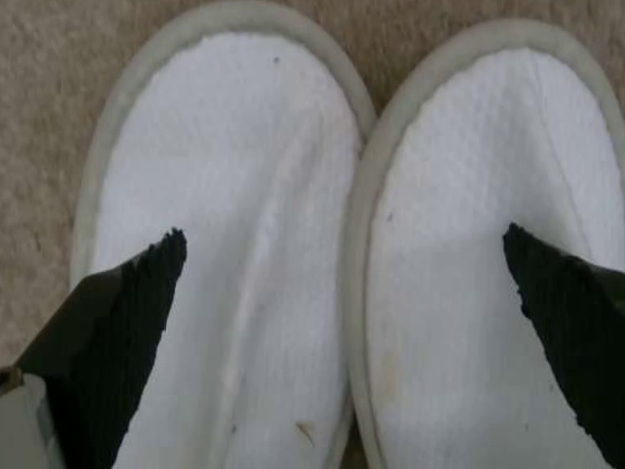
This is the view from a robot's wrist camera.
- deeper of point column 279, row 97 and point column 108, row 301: Point column 279, row 97
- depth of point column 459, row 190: 13 centimetres
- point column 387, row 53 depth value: 14 centimetres
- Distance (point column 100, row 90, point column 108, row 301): 8 centimetres
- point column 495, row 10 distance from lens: 14 centimetres
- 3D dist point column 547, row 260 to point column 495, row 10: 8 centimetres
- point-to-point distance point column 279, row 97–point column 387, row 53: 4 centimetres
